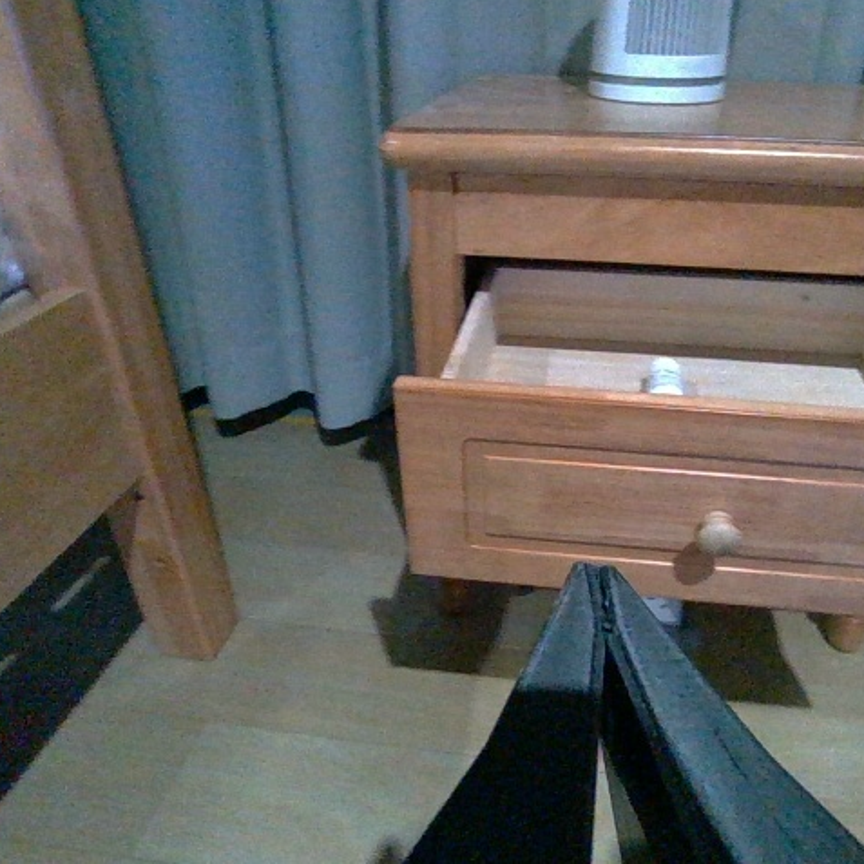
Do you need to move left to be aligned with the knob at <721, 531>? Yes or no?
no
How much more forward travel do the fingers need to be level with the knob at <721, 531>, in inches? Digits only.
9.6
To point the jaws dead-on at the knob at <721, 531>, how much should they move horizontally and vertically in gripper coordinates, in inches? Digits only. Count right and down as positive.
[4.0, 6.9]
